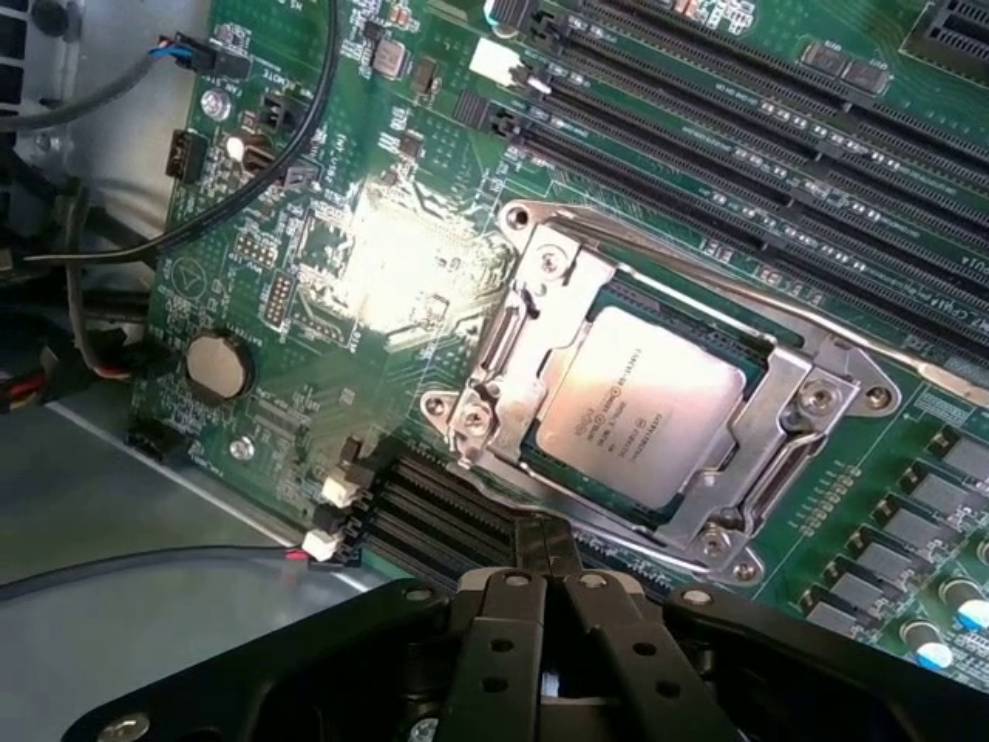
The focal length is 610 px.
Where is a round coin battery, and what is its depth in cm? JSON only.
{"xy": [217, 364], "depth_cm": 18.2}
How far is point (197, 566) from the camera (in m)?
0.173
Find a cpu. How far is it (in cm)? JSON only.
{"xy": [640, 405], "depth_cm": 14.8}
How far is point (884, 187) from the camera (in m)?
0.126
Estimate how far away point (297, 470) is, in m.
0.192
